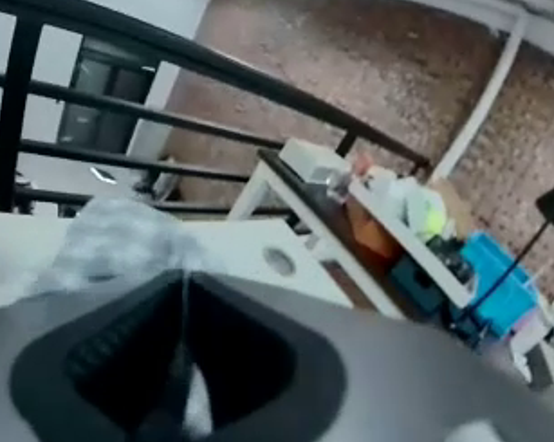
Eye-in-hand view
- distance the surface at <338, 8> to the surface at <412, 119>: 1.8 m
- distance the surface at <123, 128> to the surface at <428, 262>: 7.2 m
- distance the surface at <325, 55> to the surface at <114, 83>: 5.0 m
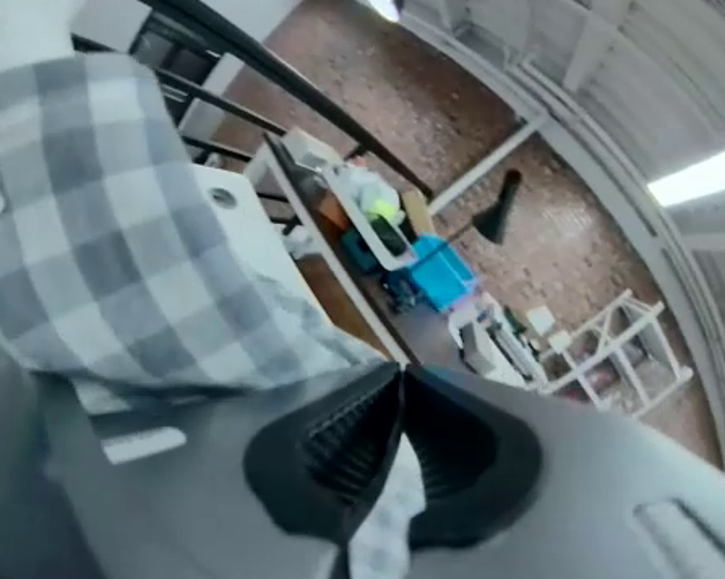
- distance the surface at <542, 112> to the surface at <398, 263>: 2.7 m
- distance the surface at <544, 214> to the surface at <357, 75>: 3.3 m
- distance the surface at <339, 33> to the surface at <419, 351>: 5.0 m
